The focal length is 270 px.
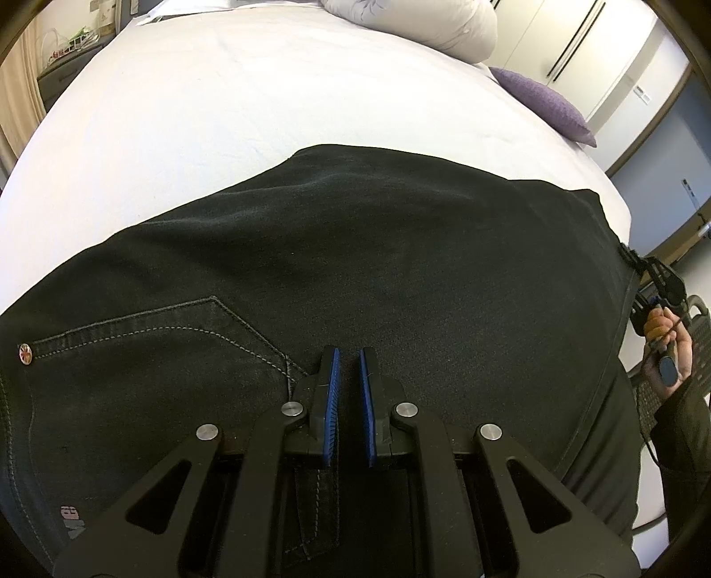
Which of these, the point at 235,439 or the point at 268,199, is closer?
the point at 235,439

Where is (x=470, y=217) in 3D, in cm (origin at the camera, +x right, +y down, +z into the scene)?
(8.2, -5.4, 16.8)

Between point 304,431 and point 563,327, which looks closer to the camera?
point 304,431

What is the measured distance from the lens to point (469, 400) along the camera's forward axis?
12.1 cm

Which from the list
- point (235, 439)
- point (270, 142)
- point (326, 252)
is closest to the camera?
point (235, 439)

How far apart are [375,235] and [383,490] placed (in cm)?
12.6

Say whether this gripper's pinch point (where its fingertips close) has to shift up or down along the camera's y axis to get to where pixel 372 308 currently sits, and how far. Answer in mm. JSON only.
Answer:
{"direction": "up", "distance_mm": 29}

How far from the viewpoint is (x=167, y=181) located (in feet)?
0.51

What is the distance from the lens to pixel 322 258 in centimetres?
13.3

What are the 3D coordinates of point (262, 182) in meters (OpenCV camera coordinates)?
(-0.054, -0.071, 0.153)

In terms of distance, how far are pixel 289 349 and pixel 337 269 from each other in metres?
0.04

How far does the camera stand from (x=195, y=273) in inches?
4.48

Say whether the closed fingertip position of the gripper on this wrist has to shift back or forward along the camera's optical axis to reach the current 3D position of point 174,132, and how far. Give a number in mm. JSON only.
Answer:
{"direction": "forward", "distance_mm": 51}

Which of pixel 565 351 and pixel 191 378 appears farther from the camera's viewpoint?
pixel 565 351

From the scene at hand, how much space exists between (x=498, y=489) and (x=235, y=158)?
23.9 centimetres

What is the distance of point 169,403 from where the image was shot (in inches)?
3.49

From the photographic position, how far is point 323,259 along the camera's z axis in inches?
5.24

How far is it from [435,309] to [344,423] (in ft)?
0.24

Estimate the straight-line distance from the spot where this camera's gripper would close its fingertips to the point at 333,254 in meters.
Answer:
0.06

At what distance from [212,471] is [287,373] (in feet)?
0.19

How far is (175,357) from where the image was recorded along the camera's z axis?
0.319 ft

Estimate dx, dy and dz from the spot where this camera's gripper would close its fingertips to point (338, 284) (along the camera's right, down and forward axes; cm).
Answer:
(-0.5, -4.0, 0.1)

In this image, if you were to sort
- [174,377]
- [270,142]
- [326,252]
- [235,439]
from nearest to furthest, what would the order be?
[235,439] → [174,377] → [326,252] → [270,142]

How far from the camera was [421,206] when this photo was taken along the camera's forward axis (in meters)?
0.16

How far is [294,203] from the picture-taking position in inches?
5.42

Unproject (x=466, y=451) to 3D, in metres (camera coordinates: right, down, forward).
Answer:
(0.033, 0.045, 0.064)
